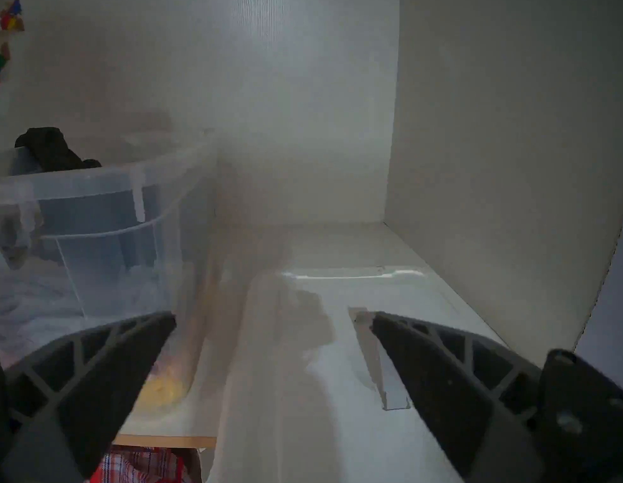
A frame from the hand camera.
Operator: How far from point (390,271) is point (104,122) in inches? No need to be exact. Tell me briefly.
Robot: That's roughly 25in.
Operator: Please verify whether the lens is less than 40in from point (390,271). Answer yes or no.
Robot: yes
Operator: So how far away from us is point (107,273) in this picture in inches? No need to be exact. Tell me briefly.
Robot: I'd say 7in.
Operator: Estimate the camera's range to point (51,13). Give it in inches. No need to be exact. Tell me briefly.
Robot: 18in from the camera.
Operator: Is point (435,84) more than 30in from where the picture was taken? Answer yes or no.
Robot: no
